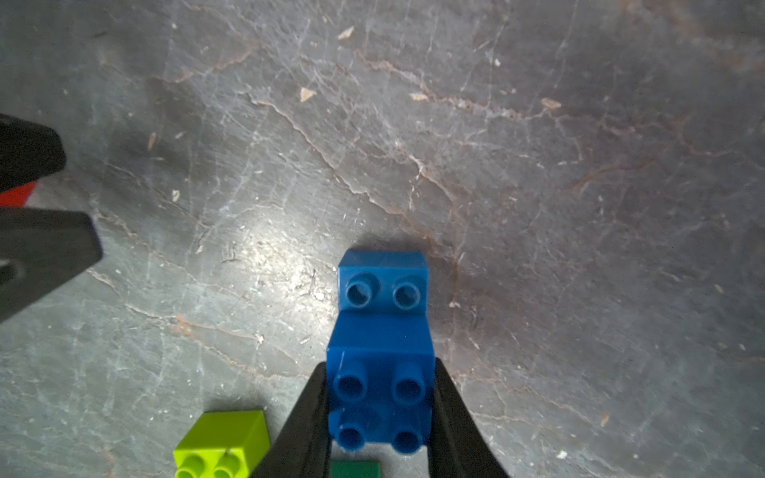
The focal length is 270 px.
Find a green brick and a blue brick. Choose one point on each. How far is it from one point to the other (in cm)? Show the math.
Green brick: pixel (224, 445), depth ≈ 11.4 cm
Blue brick: pixel (381, 279), depth ≈ 9.0 cm
Gap across the image ≈ 9.6 cm
Depth gap = 11.4 − 9.0 = 2.4 cm
Total distance = √(gap across the image² + depth gap²) = √(9.6² + 2.4²) = 9.9 cm
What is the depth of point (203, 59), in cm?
10.0
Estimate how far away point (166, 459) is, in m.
0.139
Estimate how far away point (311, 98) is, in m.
0.101
